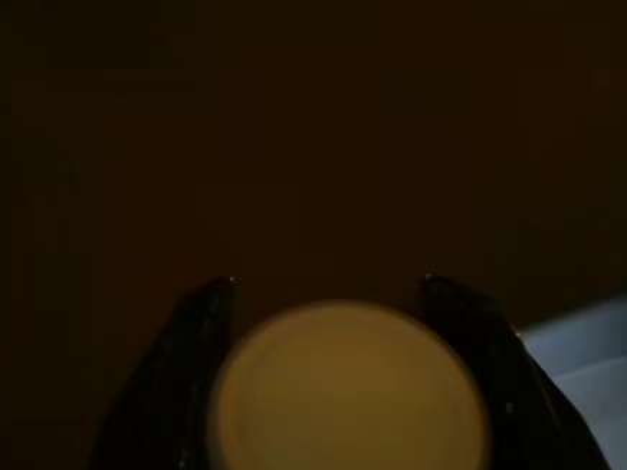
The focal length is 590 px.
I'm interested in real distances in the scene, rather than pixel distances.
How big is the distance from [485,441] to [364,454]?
1.5 centimetres

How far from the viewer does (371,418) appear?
0.069 m

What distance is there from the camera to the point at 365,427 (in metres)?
0.068

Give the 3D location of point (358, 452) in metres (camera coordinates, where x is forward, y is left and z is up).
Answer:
(0.066, -0.005, -0.025)

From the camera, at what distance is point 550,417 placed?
71mm

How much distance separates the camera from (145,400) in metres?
0.072

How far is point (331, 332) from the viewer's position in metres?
0.076

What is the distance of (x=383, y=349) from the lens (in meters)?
0.075

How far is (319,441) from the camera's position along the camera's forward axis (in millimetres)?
67

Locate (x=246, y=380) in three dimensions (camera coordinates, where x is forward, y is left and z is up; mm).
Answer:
(72, 8, -18)

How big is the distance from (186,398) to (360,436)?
0.022 m

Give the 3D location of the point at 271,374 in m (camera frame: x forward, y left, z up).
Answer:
(0.072, 0.005, -0.017)

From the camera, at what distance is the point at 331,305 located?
0.079 metres

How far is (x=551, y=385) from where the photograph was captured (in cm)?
7.5
